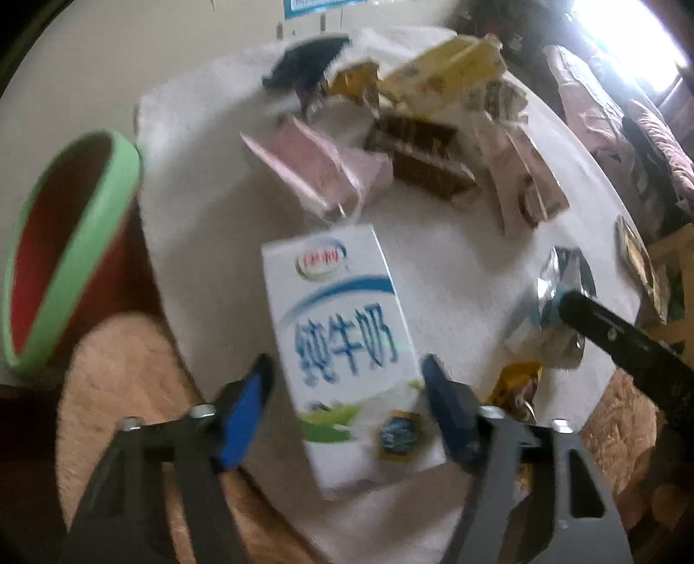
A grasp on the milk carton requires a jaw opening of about 0.046 m.
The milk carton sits 0.089 m from the camera.
